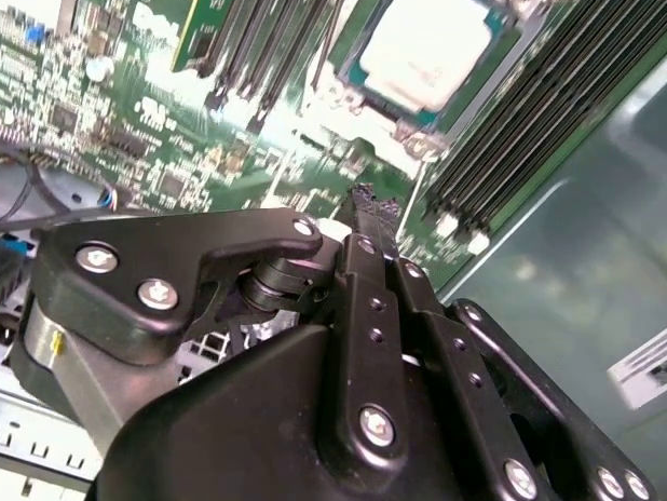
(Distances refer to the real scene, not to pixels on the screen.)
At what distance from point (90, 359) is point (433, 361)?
0.211 feet

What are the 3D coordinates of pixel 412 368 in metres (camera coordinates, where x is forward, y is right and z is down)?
(0.093, 0.017, 0.025)

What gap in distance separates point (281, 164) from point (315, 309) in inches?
4.66

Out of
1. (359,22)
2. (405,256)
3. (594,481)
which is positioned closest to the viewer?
(594,481)

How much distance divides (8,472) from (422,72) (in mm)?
301

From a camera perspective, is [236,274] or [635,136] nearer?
[236,274]

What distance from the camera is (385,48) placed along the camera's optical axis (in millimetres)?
176

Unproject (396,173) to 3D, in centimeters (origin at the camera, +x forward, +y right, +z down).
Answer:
(21.7, 3.2, -3.9)

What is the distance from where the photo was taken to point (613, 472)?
8.3 centimetres

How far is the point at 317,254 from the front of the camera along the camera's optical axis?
12.2 cm

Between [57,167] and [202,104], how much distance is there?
90 mm

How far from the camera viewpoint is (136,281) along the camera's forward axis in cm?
7.0

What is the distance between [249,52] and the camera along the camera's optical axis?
18.3 cm

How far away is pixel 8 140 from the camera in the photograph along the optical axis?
210 millimetres

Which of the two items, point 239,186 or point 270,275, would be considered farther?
point 239,186

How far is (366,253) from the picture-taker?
123mm

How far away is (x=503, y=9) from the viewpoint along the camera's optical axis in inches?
6.71

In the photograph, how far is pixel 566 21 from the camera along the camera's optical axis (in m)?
0.175

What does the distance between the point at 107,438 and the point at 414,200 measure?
0.612ft

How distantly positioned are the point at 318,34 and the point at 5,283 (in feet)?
0.574

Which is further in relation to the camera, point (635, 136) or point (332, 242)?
point (635, 136)

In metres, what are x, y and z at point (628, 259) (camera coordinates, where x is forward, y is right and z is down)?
(0.157, 0.109, 0.003)

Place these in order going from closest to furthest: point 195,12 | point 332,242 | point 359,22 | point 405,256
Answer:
1. point 332,242
2. point 195,12
3. point 359,22
4. point 405,256
